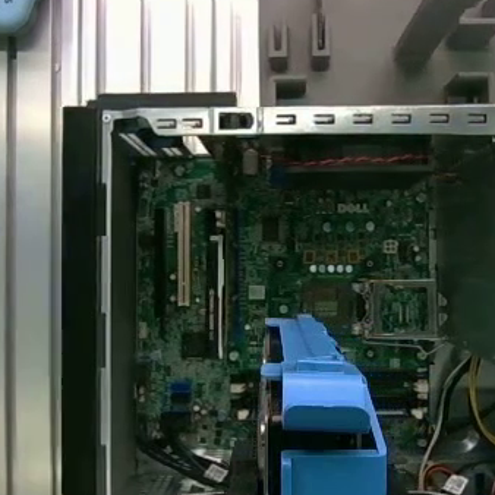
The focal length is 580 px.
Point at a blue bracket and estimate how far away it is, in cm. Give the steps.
Location: (333, 491)
Endpoints: (281, 456), (385, 446)
Apparent size = sqrt((385 - 281)^2 + (456 - 446)^2) = 104 px
Physical size ≈ 2.2 cm
Distance = focal length * physical size / apparent size = 580 * 2.2 / 104 = 12.3 cm
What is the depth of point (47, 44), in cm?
51.6
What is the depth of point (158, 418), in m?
0.480
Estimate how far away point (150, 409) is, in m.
0.482
